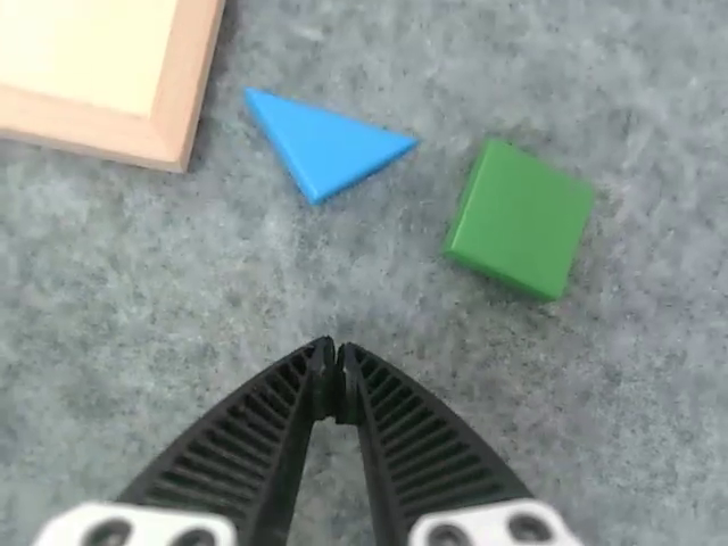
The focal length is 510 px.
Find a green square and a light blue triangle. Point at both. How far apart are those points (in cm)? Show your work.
Green square: at (516, 228), depth ≈ 14.4 cm
Light blue triangle: at (330, 150), depth ≈ 13.7 cm
Offset in the image plane ≈ 5.5 cm
Depth offset = 14.4 − 13.7 = 0.7 cm
Straight-line distance = √(offset in the image plane² + depth offset²) = √(5.5² + 0.7²) = 5.5 cm
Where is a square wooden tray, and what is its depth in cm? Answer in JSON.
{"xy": [105, 76], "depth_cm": 13.3}
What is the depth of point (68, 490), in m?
0.123
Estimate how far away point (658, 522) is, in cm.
15.4
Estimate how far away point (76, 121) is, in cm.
12.5
